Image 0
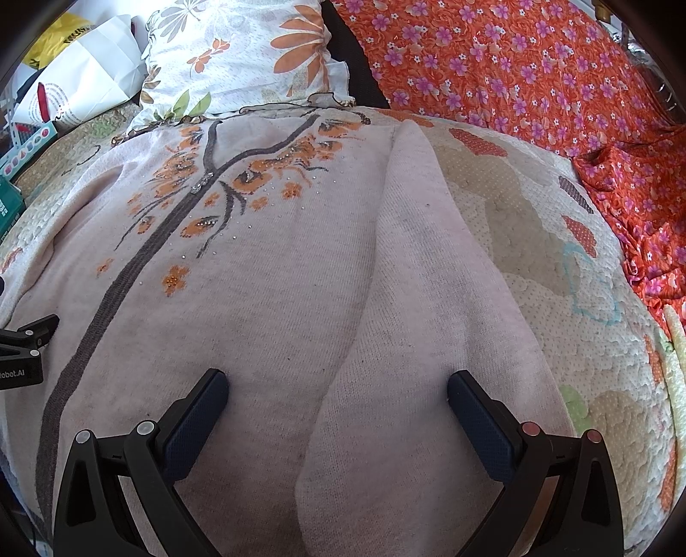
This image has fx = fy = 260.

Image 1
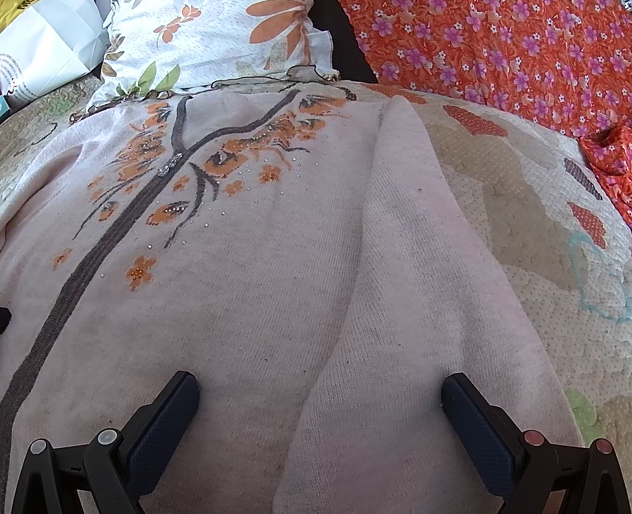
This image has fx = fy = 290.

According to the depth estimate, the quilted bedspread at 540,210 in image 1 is 196 millimeters from the camera.
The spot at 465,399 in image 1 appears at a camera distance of 75 millimeters.
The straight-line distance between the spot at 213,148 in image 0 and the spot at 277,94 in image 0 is 163 millimeters.
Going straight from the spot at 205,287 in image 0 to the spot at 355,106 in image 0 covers 362 millimeters.
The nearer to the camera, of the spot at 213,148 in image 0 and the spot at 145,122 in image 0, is the spot at 213,148 in image 0.
